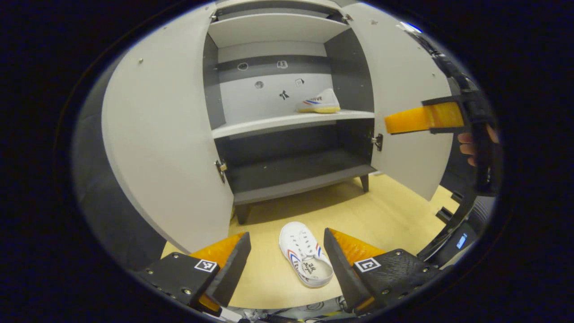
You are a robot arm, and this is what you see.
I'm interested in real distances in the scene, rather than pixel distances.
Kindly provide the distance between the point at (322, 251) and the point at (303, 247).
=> 4.5 centimeters
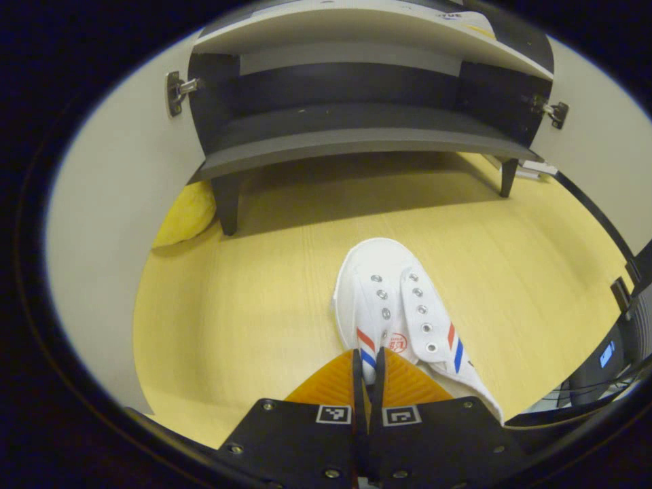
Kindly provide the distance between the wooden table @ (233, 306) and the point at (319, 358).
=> 10.3 centimeters
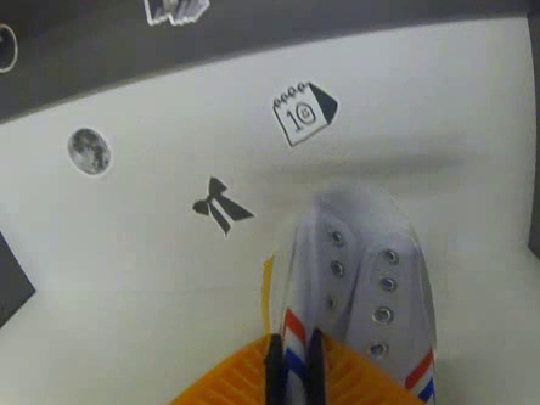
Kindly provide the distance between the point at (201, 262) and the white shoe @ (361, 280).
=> 17.2 centimeters
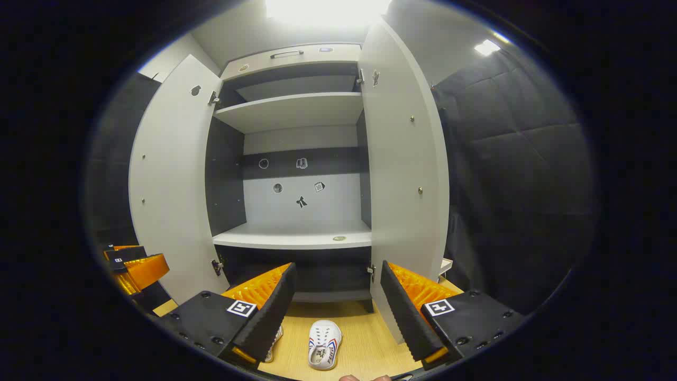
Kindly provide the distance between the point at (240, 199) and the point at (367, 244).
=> 52.5 centimeters
